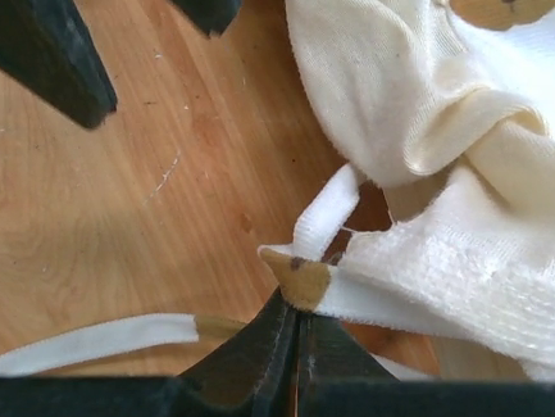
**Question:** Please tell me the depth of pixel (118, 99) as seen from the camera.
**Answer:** Depth: 23.3 centimeters.

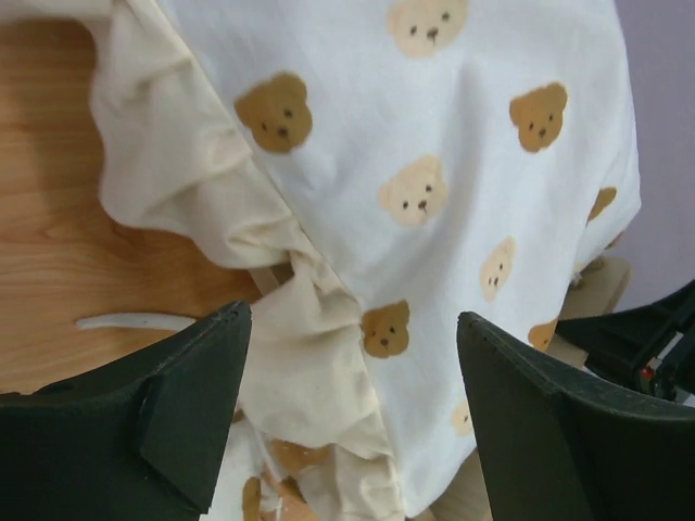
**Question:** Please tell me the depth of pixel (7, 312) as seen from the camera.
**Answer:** Depth: 25.5 centimeters.

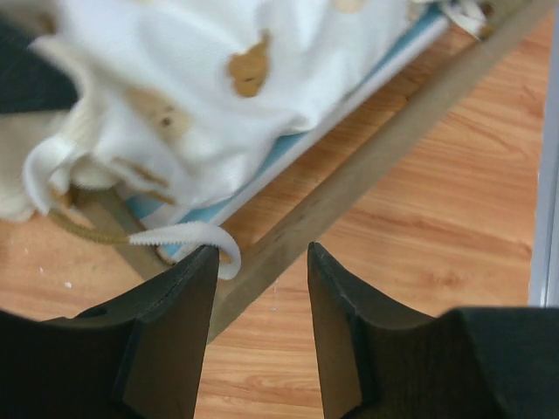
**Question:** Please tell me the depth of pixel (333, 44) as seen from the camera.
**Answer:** Depth: 19.7 centimeters.

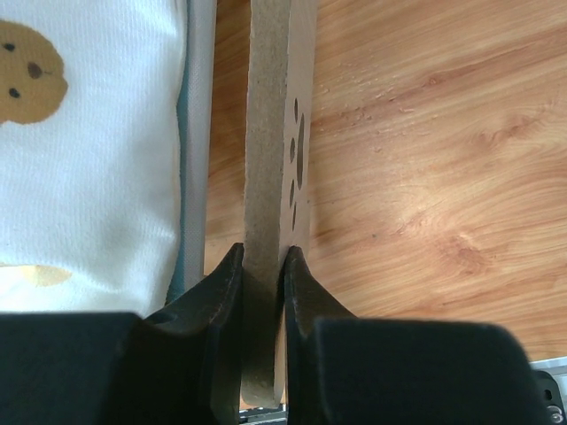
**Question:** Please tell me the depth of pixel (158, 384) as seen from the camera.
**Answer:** Depth: 4.4 centimeters.

